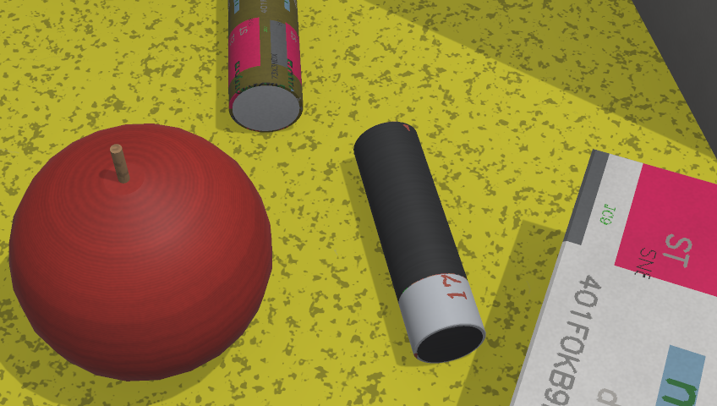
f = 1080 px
<question>Report the depth difference of the spot at (x=188, y=123) with respect to the spot at (x=495, y=389). I need it in cm.</question>
<answer>The gap is 5.0 centimetres.</answer>
<question>Report the depth difference of the spot at (x=58, y=139) with respect to the battery at pixel (x=418, y=244). I need it in cm.</question>
<answer>The gap is 4.3 centimetres.</answer>
<question>Report the depth difference of the spot at (x=343, y=110) with respect to the spot at (x=163, y=205). I need it in cm.</question>
<answer>The gap is 8.9 centimetres.</answer>
<question>What's the distance from my viewpoint to the spot at (x=218, y=271), in cm?</question>
<answer>About 23.3 centimetres.</answer>
<question>camera to the spot at (x=435, y=342) distance pls
I need it in cm.</question>
<answer>Close to 25.9 centimetres.</answer>
<question>Any idea how far the battery at pixel (x=418, y=244) is from the spot at (x=343, y=110), in cm?</question>
<answer>I'd say 6.6 centimetres.</answer>
